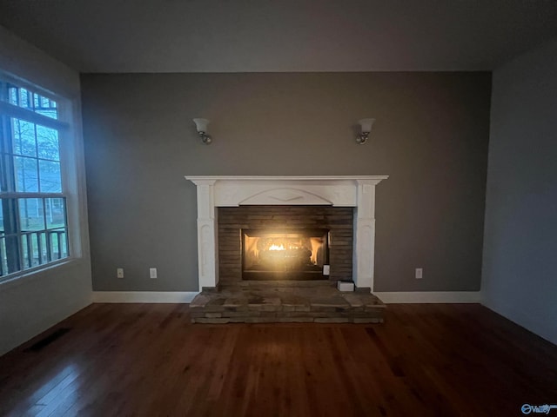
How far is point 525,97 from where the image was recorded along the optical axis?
2.46 metres

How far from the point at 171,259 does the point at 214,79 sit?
2115mm

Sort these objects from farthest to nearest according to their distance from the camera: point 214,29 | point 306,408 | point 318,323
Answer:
point 318,323, point 214,29, point 306,408

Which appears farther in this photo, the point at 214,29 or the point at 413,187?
the point at 413,187

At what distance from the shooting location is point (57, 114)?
8.89ft

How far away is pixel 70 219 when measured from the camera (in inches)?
111

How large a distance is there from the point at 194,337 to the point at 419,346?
1.97m

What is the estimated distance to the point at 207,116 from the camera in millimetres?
2861

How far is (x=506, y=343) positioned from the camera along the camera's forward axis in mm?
2207

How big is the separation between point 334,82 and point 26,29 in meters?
2.78

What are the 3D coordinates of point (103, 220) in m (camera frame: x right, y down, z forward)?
(-2.04, 0.14, 2.95)

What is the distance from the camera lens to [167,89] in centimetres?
284

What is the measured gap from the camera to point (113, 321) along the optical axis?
2580mm

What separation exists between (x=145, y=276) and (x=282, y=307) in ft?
5.48

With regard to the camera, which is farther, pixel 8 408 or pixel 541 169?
pixel 541 169

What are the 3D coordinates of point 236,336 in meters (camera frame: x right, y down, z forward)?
(-0.39, 1.17, 2.32)

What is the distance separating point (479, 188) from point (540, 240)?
2.56 feet

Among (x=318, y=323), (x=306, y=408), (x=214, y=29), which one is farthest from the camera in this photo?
(x=318, y=323)

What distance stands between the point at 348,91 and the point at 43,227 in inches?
137

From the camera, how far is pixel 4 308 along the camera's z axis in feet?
6.81

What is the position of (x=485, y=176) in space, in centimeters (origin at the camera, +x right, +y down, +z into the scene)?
(235, -36, 288)

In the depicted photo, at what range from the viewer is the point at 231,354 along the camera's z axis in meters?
2.07

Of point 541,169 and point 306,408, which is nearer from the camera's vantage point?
point 306,408
